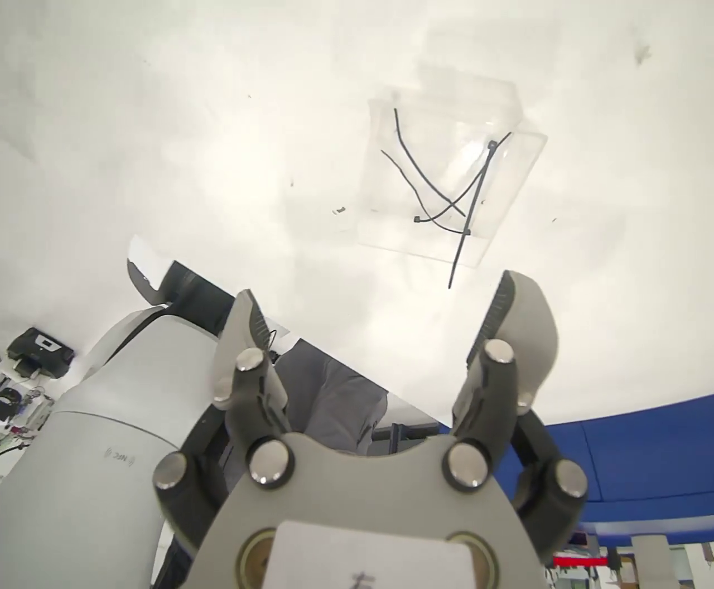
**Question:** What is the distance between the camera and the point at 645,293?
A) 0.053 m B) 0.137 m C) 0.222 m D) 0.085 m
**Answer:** C

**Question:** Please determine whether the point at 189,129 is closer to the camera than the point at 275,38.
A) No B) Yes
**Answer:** A

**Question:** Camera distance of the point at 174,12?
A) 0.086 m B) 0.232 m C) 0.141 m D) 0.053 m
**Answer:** C

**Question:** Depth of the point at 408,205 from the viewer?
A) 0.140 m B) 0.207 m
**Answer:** B

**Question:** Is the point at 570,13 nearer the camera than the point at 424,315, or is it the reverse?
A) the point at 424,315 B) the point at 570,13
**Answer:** B

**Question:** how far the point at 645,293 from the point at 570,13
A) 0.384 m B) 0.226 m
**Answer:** B

